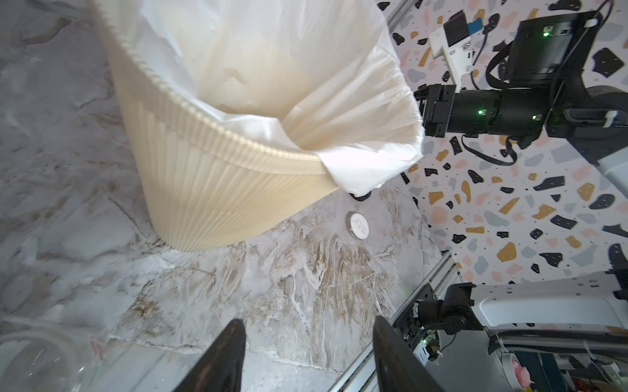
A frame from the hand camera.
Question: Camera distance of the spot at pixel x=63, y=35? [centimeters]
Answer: It's roughly 35.0 centimeters from the lens.

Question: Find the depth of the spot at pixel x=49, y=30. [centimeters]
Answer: Looks like 34.2 centimeters.

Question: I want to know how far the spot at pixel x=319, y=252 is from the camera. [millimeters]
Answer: Its depth is about 470 millimeters.

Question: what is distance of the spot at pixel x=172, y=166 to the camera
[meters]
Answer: That's 0.126 meters.

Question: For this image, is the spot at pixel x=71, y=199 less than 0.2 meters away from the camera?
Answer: no

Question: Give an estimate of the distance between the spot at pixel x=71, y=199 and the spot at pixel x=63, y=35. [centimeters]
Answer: About 26.6 centimeters apart.

